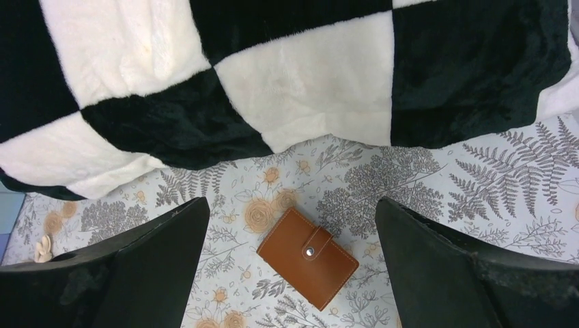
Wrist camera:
If the end effector travels 4 inches straight along where it's pointed, does it stop short of the wallet at column 298, row 249? Answer in JSON. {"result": false}
Compute the lateral displacement of the wallet at column 298, row 249 from the center of the fingertips. Use inches. Answer in JSON. Count left as positive. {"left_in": -0.3}
